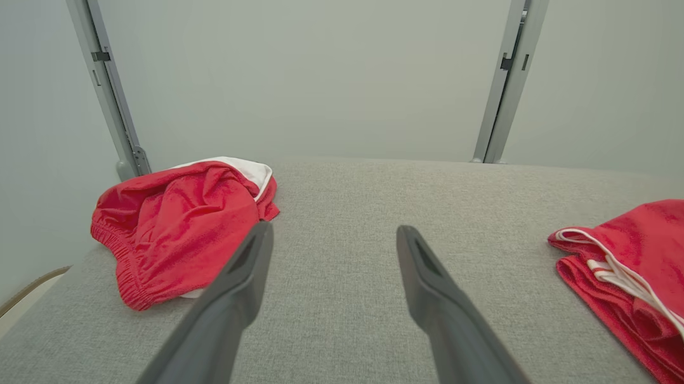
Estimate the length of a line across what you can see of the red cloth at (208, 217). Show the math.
Physical size ~ 17.7 cm
Edge pixels: (113, 253), (274, 193)
Size in the image = sqrt((274 - 113)**2 + (253 - 193)**2) = 172 px
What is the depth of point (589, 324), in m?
0.227
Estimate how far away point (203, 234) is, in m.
0.265
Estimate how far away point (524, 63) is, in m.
0.712
